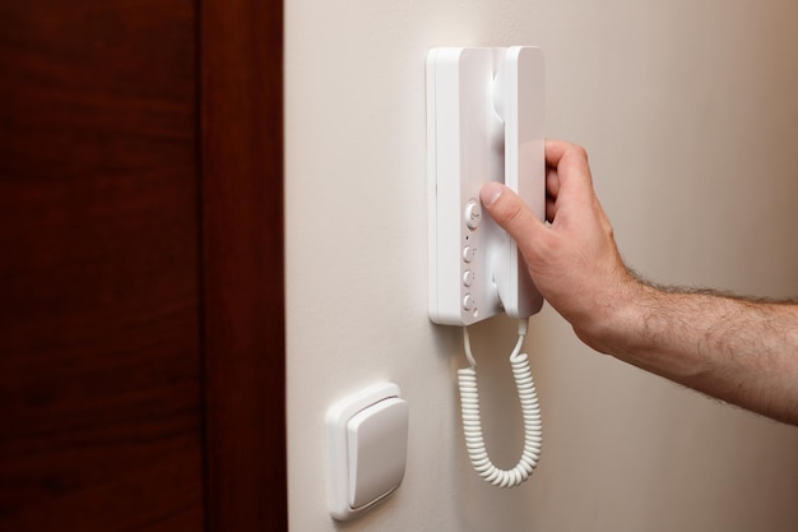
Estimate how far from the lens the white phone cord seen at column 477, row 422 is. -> 1005 mm
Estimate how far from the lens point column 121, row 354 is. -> 737 mm
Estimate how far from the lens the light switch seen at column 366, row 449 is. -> 907 mm
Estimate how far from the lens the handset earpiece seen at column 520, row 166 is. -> 967 mm
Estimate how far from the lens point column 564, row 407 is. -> 1203 mm
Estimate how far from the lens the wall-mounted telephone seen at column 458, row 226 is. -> 951 mm
